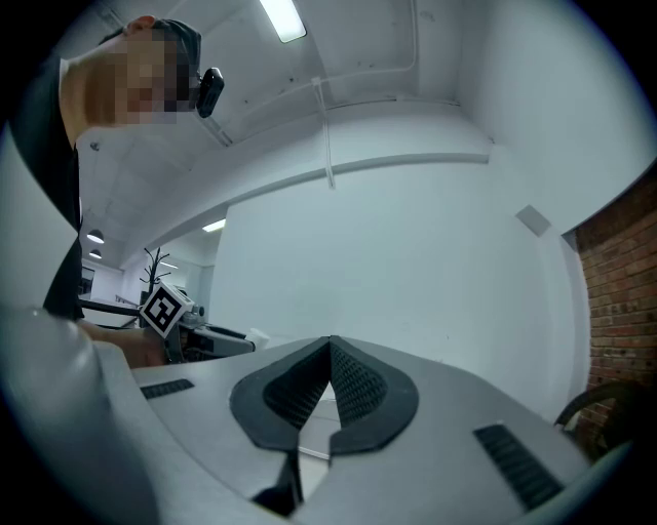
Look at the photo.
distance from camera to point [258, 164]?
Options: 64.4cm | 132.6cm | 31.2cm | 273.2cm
132.6cm
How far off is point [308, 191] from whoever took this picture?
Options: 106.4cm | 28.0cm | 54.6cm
106.4cm
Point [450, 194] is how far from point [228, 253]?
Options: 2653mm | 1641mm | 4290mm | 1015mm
1641mm
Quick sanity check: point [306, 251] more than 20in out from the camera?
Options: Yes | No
Yes
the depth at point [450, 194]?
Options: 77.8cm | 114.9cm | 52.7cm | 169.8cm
77.8cm
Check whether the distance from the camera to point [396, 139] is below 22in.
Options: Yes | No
No
